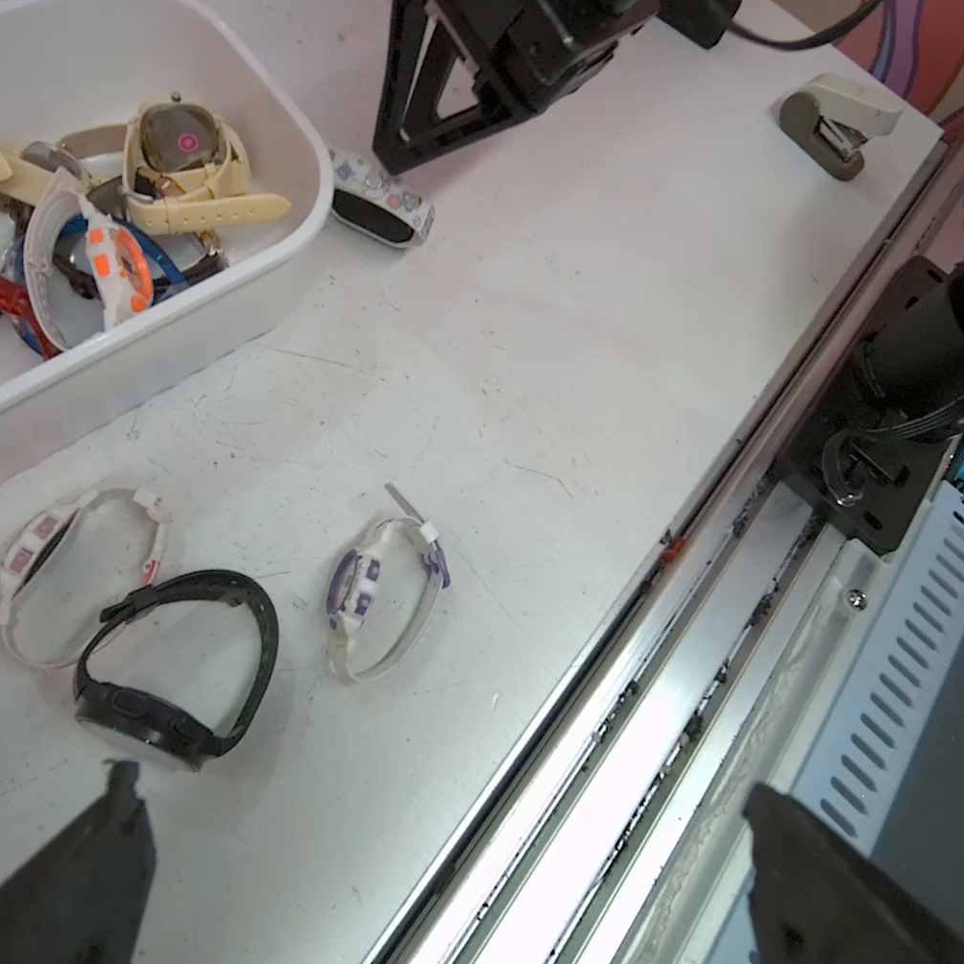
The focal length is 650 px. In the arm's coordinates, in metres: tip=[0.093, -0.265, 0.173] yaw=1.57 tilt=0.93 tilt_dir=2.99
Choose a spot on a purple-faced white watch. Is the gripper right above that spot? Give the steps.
Purple-faced white watch: pixel (356, 570)
Where the gripper would land: (352, 810)
Gap right in the image: about -0.005 m
Gap up in the image: about 0.077 m
Image right, in the arm's axes = (cos(yaw), sin(yaw)) = (cos(1.57), sin(1.57)) = (0.001, 1.000)
Image up, in the arm's axes = (-sin(yaw), cos(yaw)) = (-1.000, 0.001)
Move = gap right * image right + gap up * image up = -0.005 * (0.001, 1.000) + 0.077 * (-1.000, 0.001) = (-0.077, -0.005) m
Goal = tip + move = (0.093, -0.265) + (-0.077, -0.005) = (0.016, -0.270) m
Distance to move = sqrt((-0.077)^2 + (-0.005)^2) = 0.077 m
Lined up (within 0.02 m)? 0.077 >= 0.02, so no
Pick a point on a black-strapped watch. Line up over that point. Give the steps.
Black-strapped watch: pixel (126, 710)
Where the gripper would land: (352, 810)
Gap right in the image: about -0.075 m
Gap up in the image: about 0.027 m
Image right, in the arm's axes = (cos(yaw), sin(yaw)) = (cos(1.57), sin(1.57)) = (0.001, 1.000)
Image up, in the arm's axes = (-sin(yaw), cos(yaw)) = (-1.000, 0.001)
Move = gap right * image right + gap up * image up = -0.075 * (0.001, 1.000) + 0.027 * (-1.000, 0.001) = (-0.027, -0.075) m
Goal = tip + move = (0.093, -0.265) + (-0.027, -0.075) = (0.066, -0.340) m
Distance to move = sqrt((-0.027)^2 + (-0.075)^2) = 0.080 m
Already lined up (within 0.02 m)? 0.080 >= 0.02, so no
